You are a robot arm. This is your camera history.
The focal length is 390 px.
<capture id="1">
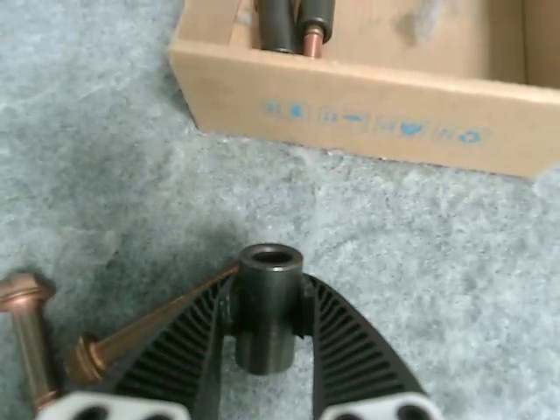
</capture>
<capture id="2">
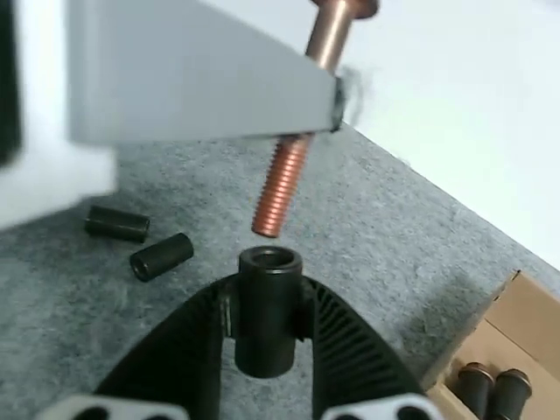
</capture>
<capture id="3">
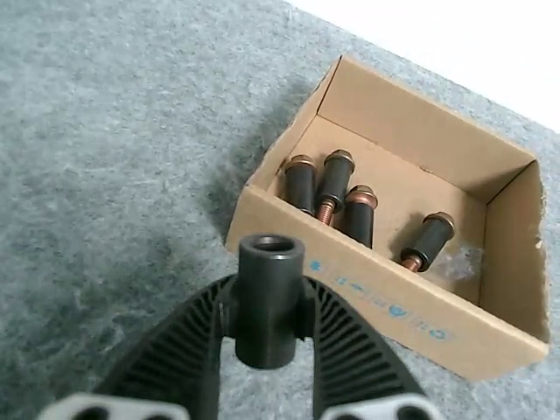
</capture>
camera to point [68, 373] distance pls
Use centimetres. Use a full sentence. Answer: The photo places point [68, 373] at a depth of 15.5 centimetres.
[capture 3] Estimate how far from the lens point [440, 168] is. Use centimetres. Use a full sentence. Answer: Seen from the camera, point [440, 168] lies at a depth of 29.6 centimetres.
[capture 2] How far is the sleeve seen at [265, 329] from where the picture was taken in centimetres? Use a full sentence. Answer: The sleeve seen at [265, 329] lies at roughly 11.5 centimetres from the camera.
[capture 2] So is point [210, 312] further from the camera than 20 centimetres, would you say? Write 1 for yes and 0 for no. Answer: 0
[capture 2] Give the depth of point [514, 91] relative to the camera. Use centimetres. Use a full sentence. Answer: The estimated depth of point [514, 91] from the camera is 38.5 centimetres.
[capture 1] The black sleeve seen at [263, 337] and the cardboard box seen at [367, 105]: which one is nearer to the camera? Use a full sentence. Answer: Of the black sleeve seen at [263, 337] and the cardboard box seen at [367, 105], the lower depth value goes to the black sleeve.
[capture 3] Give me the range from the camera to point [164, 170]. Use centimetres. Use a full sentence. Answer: The camera sees point [164, 170] at a depth of 22.9 centimetres.
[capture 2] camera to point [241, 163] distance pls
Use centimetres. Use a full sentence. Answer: The camera sees point [241, 163] at a depth of 35.3 centimetres.
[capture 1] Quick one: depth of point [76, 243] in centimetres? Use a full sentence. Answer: Point [76, 243] is at a depth of 16.2 centimetres.
